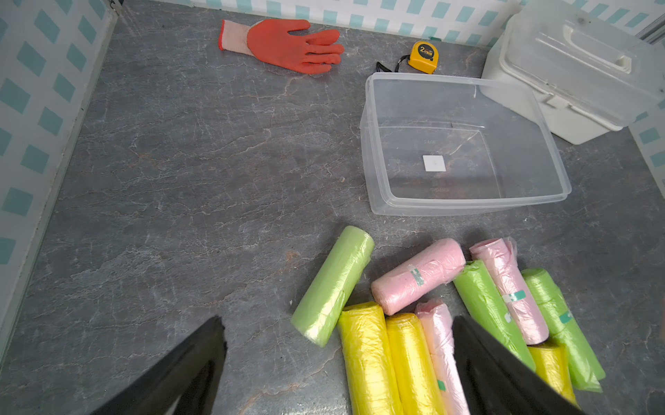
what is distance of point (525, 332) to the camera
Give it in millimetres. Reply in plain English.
Looks like 323 millimeters.
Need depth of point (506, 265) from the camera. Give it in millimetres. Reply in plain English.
About 338 millimeters.
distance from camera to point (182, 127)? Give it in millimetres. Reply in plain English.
Roughly 368 millimeters.
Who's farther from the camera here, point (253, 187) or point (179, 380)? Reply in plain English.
Point (253, 187) is more distant.
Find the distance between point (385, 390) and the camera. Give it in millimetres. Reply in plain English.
It's 263 millimeters away.
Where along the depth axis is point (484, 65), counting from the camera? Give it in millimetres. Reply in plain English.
The camera is 541 millimeters from point (484, 65).
